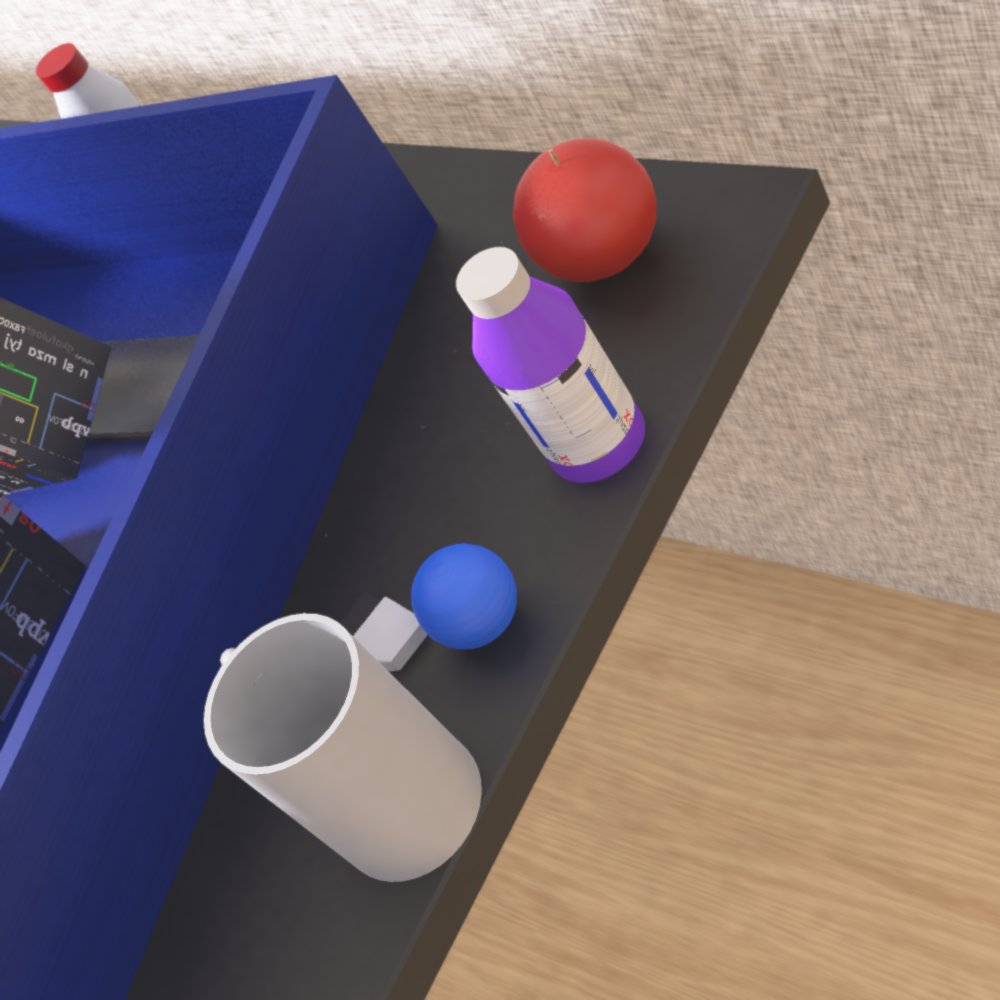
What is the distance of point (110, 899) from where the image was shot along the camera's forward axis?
710 millimetres

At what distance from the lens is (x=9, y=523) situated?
2.784ft

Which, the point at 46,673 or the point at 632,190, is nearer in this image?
the point at 46,673

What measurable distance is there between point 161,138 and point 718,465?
2.823ft

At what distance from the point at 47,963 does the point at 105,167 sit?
49.8 centimetres

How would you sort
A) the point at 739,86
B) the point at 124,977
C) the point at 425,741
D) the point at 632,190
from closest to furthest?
the point at 425,741 < the point at 124,977 < the point at 632,190 < the point at 739,86

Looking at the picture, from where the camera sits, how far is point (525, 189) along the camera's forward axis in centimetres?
81.6

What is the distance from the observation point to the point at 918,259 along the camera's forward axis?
1200 millimetres

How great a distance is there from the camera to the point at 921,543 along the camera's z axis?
5.206 feet

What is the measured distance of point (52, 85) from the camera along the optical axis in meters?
0.974

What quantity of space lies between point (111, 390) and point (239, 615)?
24.5cm

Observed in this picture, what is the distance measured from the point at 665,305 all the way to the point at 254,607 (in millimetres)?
261

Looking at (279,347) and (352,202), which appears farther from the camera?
(352,202)

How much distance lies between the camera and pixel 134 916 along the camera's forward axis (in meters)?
0.723

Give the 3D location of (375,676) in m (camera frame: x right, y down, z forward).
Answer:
(-0.050, 0.071, 0.632)

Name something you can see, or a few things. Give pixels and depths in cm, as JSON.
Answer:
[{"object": "plug", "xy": [384, 630], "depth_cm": 76.0}, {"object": "mug", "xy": [361, 767], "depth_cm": 62.5}]

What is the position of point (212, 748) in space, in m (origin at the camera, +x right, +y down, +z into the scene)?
(-0.114, 0.099, 0.629)

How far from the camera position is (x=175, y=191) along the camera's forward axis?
0.969m
